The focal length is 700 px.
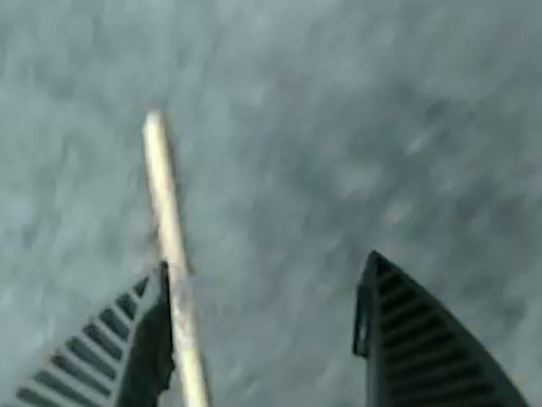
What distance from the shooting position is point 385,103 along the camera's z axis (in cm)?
20.1

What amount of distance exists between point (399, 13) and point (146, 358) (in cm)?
13.0

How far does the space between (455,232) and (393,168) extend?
1.07 inches

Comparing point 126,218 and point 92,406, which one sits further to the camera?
point 126,218

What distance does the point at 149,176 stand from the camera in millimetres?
193

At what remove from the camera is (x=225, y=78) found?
0.193m

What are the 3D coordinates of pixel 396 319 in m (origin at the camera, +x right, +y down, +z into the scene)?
(0.020, 0.018, 0.112)

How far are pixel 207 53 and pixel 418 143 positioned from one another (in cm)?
6.6

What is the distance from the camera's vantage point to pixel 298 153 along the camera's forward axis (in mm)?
199

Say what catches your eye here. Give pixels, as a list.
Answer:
- chopstick [177, 294]

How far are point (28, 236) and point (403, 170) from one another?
0.353 feet

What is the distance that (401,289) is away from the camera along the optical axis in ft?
0.389

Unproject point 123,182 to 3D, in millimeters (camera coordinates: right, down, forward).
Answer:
(-41, -6, 193)

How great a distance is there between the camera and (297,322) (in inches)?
8.13

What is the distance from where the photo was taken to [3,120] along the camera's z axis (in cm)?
18.7

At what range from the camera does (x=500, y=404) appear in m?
0.092

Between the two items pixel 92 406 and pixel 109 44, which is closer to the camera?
pixel 92 406
